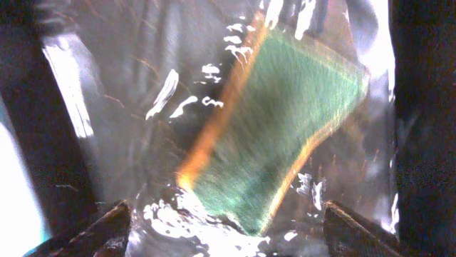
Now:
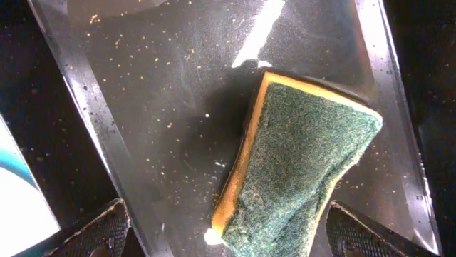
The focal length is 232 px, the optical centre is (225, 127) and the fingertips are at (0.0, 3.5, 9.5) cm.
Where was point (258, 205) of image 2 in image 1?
[233, 157]
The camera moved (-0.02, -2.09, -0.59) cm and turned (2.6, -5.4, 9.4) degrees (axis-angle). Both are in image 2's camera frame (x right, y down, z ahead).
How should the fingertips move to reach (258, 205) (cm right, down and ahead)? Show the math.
Match in image 1: (233, 157)
Lens distortion: small
Without the rotation = (233, 157) rotated by (-2.6, 5.4, -9.4) degrees = (261, 164)
Shift in y = 164 - 205 = -41 px
Pixels from centre = 164 - 127 = 37 px
Depth = (focal length · move down - pixels from centre · move ahead) / shift = (232 · (-2.09) - 37 · (-0.59)) / (-41) = (-484.88 - (-21.83)) / (-41) = -463.05 / (-41) = 11.3 cm
Right of the camera = (x - centre x) · depth / focal length = (258 - 225) · 11.3 / 232 = 1.6 cm
Down from the camera = (y - centre y) · depth / focal length = (205 - 127) · 11.3 / 232 = 3.8 cm
Offset = (right, down, depth) - fingertips = (1.6, 3.8, 11.3) - (0.0, 3.5, 9.5) = (1.6, 0.3, 1.8) cm
Between the fingers? no
